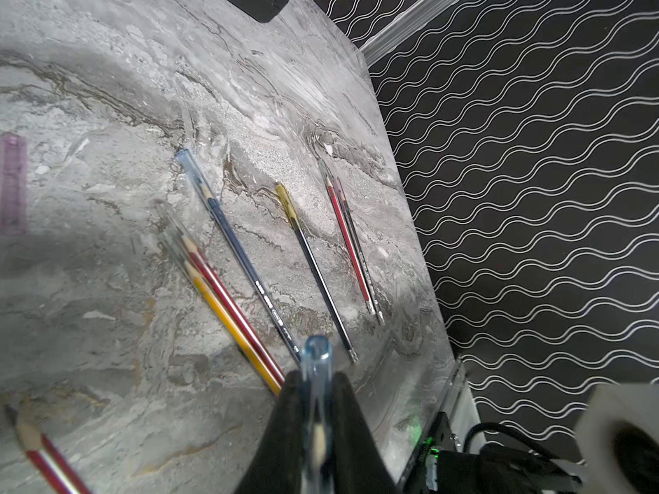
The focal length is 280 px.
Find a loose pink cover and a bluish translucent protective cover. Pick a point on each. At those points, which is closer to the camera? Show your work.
Loose pink cover: pixel (10, 183), depth ≈ 13.4 cm
Bluish translucent protective cover: pixel (316, 355), depth ≈ 8.9 cm
Comparison: 8.9 < 13.4
Closer: bluish translucent protective cover
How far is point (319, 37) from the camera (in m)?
0.499
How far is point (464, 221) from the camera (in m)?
0.603
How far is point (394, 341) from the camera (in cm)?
39.8
